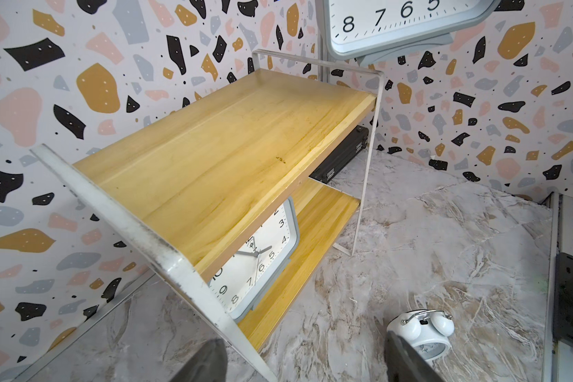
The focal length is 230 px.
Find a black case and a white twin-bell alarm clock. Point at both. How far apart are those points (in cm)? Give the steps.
Black case: pixel (341, 161), depth ≈ 70.2 cm
White twin-bell alarm clock: pixel (424, 327), depth ≈ 35.0 cm
Difference in the image plane ≈ 31.9 cm
Depth difference = 70.2 - 35.0 = 35.2 cm
Total distance = √(difference in the image plane² + depth difference²) = √(31.9² + 35.2²) = 47.5 cm
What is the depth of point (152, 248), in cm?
12.7
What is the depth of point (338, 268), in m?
0.513
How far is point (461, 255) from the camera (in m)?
0.524
